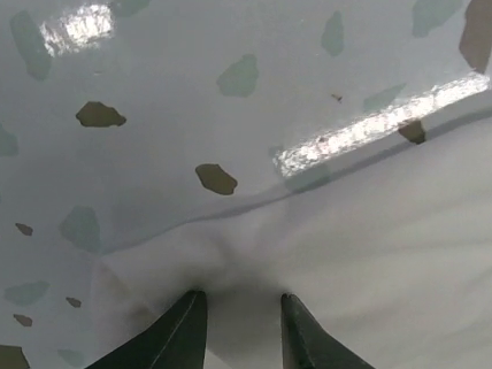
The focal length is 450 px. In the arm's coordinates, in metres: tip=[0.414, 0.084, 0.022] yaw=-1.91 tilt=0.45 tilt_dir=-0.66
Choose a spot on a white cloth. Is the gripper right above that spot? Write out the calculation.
White cloth: pixel (462, 260)
Going straight down, the gripper lands at: (239, 286)
Gap right in the image ~ 0.085 m
Gap up in the image ~ 0.002 m
Image right, in the arm's axes = (cos(yaw), sin(yaw)) = (cos(-1.91), sin(-1.91)) = (-0.333, -0.943)
Image up, in the arm's axes = (-sin(yaw), cos(yaw)) = (0.943, -0.333)
Move = gap right * image right + gap up * image up = 0.085 * (-0.333, -0.943) + 0.002 * (0.943, -0.333) = (-0.026, -0.081) m
Goal = tip + move = (0.414, 0.084) + (-0.026, -0.081) = (0.388, 0.003) m
Length of the move = sqrt((-0.026)**2 + (-0.081)**2) = 0.085 m
Lined up (within 0.02 m)? 0.085 >= 0.02, so no
